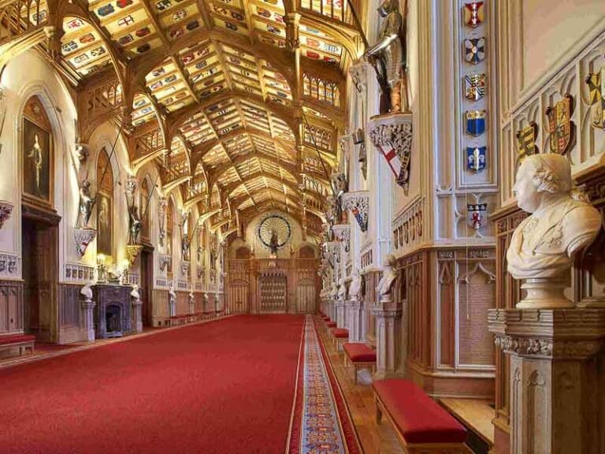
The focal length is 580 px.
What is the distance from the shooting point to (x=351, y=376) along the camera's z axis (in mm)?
8359

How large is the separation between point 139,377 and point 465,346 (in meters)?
4.89

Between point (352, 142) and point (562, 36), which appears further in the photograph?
point (352, 142)

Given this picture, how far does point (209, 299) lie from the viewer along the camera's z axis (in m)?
35.8

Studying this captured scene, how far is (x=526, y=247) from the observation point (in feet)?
8.97

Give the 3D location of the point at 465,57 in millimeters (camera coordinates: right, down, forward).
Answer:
(1621, -1691, 5762)

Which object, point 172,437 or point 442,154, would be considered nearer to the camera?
point 172,437

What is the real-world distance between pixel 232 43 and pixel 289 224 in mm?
26272

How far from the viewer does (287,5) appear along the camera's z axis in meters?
11.7

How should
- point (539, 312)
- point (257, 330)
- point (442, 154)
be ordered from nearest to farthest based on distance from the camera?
point (539, 312)
point (442, 154)
point (257, 330)

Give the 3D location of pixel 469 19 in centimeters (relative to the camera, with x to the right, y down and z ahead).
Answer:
(167, -207, 577)

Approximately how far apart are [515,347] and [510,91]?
8.11 feet

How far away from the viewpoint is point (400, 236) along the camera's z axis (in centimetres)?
790

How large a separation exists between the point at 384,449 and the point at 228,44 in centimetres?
1454

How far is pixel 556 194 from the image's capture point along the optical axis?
2.64 meters

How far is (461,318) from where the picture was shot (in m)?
5.67

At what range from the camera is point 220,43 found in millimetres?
17797

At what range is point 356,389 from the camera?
716 cm

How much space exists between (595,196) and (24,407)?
233 inches

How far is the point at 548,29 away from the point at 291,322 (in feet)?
74.0

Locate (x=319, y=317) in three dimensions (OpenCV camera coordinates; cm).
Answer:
(94, 502, 3222)

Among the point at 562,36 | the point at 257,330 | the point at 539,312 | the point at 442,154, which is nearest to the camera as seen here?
the point at 539,312

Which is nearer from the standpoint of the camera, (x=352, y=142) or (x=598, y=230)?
(x=598, y=230)
